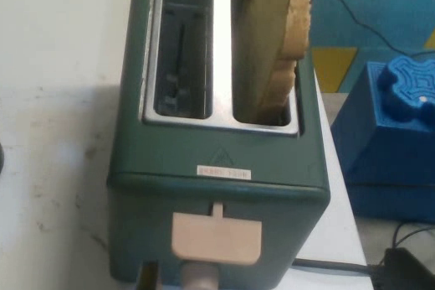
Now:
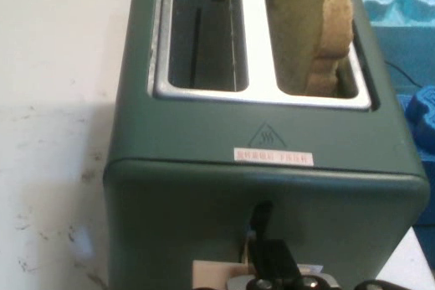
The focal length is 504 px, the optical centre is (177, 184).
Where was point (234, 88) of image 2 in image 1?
[203, 111]
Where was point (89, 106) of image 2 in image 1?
[90, 89]
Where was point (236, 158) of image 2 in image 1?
[198, 173]
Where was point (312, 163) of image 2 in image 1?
[250, 178]
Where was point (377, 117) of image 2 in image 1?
[301, 142]
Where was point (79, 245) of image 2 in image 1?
[83, 210]
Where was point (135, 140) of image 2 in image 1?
[129, 158]
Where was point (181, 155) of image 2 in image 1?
[161, 170]
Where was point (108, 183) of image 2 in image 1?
[110, 187]
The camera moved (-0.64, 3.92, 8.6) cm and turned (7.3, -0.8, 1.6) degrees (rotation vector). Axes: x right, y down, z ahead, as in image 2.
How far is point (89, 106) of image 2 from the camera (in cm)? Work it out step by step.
In image 1: (90, 89)
Lens distortion: small
Corrected for the turn = (90, 89) rotated by (-7.3, 0.8, -1.6) degrees = (97, 157)
Shift in y = 157 - 106 = 51 px
Pixels from centre = 157 - 184 = -27 px
Depth = (focal length * move down - pixels from centre * move ahead) / shift = (504 * 3.92 - (-27) * 8.6) / 51 = (1975.68 - (-232.2)) / 51 = 2207.88 / 51 = 43.3 cm
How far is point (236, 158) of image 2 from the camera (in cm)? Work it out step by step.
In image 1: (198, 173)
Lens distortion: small
Corrected for the turn = (198, 173) rotated by (-7.3, 0.8, -1.6) degrees = (206, 237)
Shift in y = 237 - 158 = 79 px
Pixels from centre = 237 - 184 = 53 px
Depth = (focal length * move down - pixels from centre * move ahead) / shift = (504 * 3.92 - 53 * 8.6) / 79 = (1975.68 - 455.8) / 79 = 1519.88 / 79 = 19.2 cm
